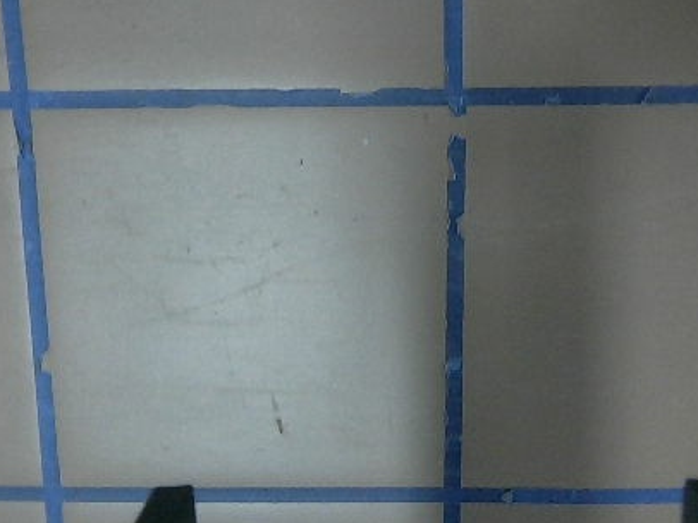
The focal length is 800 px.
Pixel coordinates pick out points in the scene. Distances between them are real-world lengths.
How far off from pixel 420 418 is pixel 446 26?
22.3 cm

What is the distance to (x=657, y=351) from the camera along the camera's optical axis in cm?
45.6

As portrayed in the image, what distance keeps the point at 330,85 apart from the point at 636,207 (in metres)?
0.18

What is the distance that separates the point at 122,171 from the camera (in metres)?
0.44

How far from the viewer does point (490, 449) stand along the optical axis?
1.554 ft

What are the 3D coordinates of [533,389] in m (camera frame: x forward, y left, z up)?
(0.464, -0.107, -0.074)

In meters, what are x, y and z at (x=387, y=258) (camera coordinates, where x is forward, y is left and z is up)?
(0.448, -0.022, 0.002)

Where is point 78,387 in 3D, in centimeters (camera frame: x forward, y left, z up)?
(47.5, 15.8, -7.3)

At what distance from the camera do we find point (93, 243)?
1.488 ft

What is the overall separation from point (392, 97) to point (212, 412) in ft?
0.69

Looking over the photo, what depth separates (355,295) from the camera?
0.45 meters

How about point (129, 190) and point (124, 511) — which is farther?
point (124, 511)

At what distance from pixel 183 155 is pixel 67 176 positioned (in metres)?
0.07

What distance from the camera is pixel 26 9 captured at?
42.4 cm

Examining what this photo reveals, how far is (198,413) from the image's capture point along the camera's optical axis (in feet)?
1.56

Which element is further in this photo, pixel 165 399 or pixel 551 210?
pixel 165 399

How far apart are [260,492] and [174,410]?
72 millimetres

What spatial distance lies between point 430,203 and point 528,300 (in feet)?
0.26

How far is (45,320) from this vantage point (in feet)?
1.53

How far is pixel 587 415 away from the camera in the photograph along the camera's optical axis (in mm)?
467
